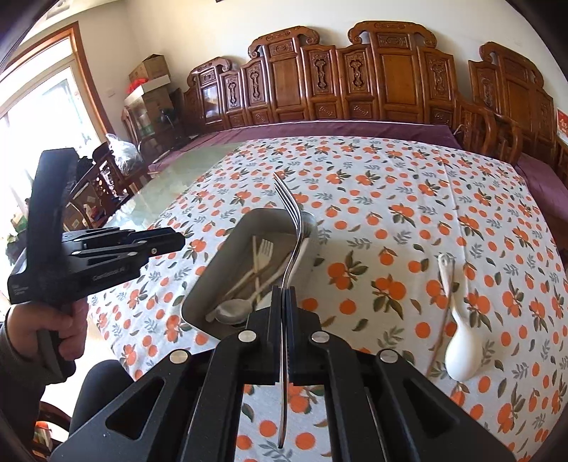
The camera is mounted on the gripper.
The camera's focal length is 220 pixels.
(1) 100 centimeters — is point (152,193) closer than that to the camera?
Solution: yes
(2) How far is it from the thin chopstick @ (442,329) over to the grey metal tray @ (209,280) in cm? Number only.
Solution: 31.2
(3) Is it the thin chopstick @ (442,329) or the grey metal tray @ (209,280) that's farther from the camera?
Solution: grey metal tray
(4) What's the camera's distance to point (426,252) in cm? Number only.
Solution: 27.7
(5) How far away from the viewer does point (399,176) sit in cm? Number only.
Solution: 42.1
(6) how far point (124,133) from point (399,176)
(in cm) Number only.
Solution: 232.5
